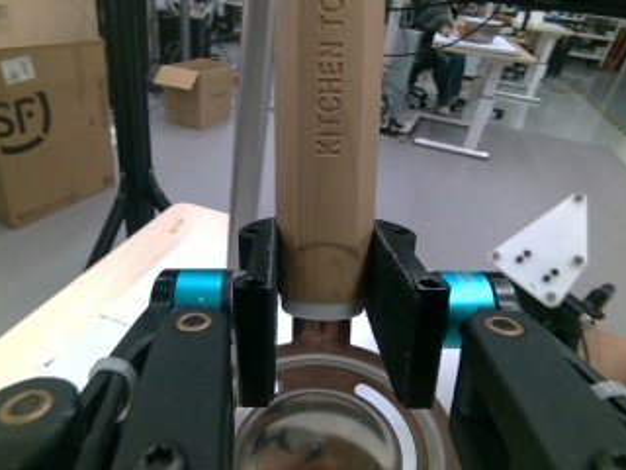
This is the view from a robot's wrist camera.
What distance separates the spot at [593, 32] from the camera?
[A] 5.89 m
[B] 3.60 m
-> [A] 5.89 m
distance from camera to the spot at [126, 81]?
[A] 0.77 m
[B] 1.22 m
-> [B] 1.22 m
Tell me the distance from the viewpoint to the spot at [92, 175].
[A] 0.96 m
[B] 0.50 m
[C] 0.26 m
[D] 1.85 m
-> [D] 1.85 m
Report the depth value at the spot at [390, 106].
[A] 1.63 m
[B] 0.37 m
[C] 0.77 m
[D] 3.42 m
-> [D] 3.42 m
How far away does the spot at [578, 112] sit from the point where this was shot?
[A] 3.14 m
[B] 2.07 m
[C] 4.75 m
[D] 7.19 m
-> [C] 4.75 m
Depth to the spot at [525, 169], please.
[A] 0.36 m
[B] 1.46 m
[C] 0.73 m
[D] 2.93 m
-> [D] 2.93 m
